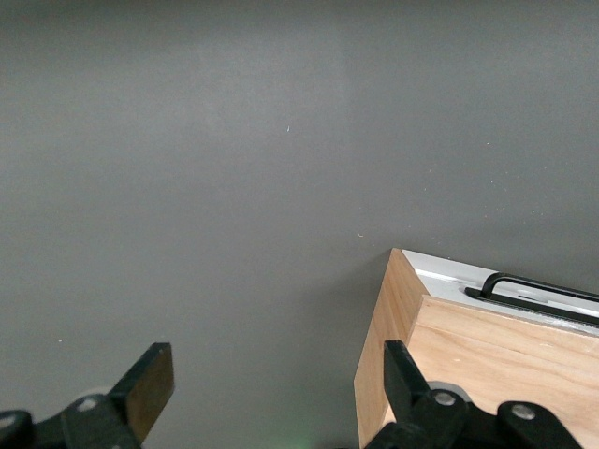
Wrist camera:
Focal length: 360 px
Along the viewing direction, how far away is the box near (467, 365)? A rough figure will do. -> about 40cm
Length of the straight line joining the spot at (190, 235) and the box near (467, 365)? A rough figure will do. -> about 45cm
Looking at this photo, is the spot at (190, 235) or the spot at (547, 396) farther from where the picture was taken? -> the spot at (190, 235)
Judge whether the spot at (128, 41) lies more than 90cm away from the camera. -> no
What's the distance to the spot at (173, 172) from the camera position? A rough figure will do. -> about 59cm
